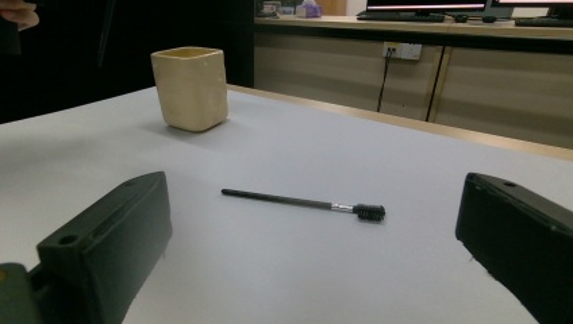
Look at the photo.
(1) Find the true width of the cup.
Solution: About 10.0 centimeters, judging by the image.
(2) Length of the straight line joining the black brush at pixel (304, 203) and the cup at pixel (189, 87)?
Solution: The distance is about 23.6 centimeters.
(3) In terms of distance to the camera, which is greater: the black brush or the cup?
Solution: The cup is the farther one.
